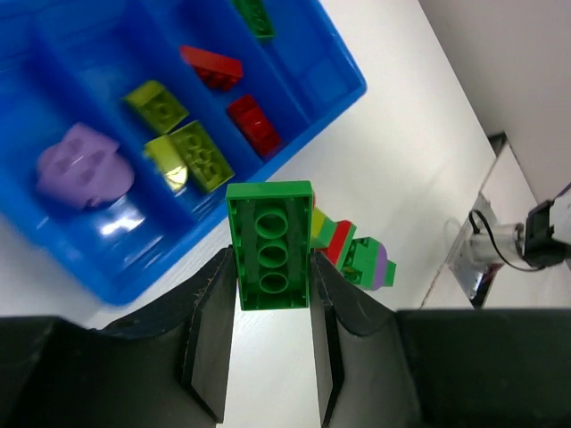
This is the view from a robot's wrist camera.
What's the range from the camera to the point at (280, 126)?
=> About 38.9 cm from the camera.
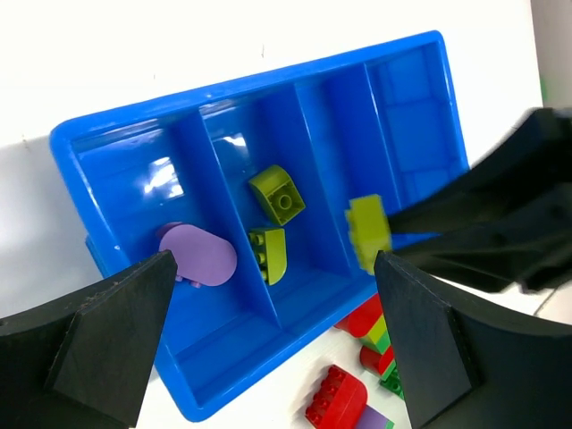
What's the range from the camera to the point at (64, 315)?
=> About 8.0 cm from the camera.
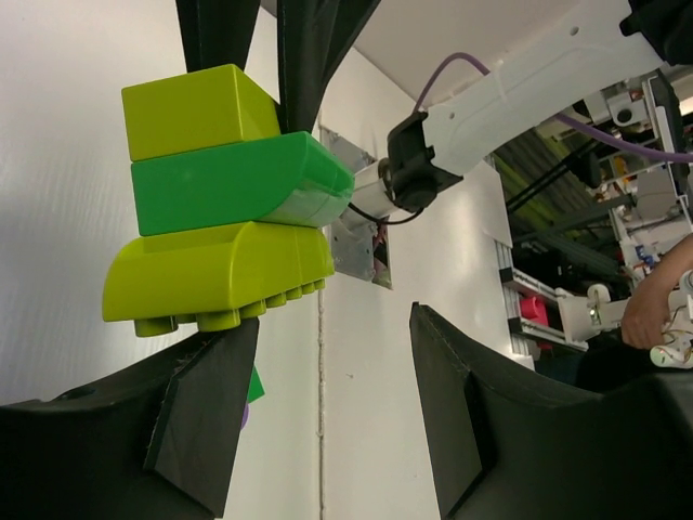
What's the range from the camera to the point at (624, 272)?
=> About 256.1 cm from the camera.
